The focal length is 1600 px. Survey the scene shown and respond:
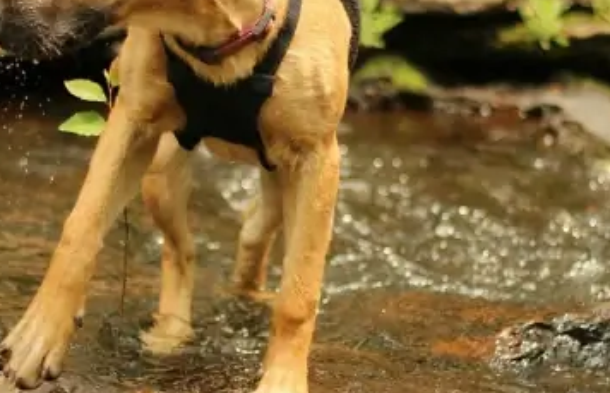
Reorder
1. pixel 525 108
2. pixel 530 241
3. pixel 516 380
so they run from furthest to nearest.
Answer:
1. pixel 525 108
2. pixel 530 241
3. pixel 516 380

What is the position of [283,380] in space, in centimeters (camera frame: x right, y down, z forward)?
(-5, 47, 409)

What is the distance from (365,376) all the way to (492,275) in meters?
1.08

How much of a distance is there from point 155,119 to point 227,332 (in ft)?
3.15

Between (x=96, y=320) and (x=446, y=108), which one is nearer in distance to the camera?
(x=96, y=320)

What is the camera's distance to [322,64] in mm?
3980

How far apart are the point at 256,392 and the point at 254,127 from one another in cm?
67

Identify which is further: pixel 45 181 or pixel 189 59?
pixel 45 181

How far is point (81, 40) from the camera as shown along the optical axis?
370cm

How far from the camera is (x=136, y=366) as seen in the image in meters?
4.46

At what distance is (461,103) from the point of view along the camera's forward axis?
23.1 ft

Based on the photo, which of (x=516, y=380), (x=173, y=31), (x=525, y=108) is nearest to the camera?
(x=173, y=31)

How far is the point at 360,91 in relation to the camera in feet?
22.8

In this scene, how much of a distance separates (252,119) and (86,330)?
108cm

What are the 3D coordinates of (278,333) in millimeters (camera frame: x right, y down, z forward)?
(-69, 353, 4132)

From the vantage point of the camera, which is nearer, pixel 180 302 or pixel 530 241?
pixel 180 302

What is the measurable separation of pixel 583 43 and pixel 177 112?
10.8 feet

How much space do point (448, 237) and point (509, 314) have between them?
2.35ft

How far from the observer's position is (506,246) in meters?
5.75

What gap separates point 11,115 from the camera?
21.8 ft

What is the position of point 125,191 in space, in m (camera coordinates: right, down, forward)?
(-0.48, -0.01, 4.24)

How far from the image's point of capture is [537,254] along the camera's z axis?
5684 mm

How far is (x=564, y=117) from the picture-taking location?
6.90m
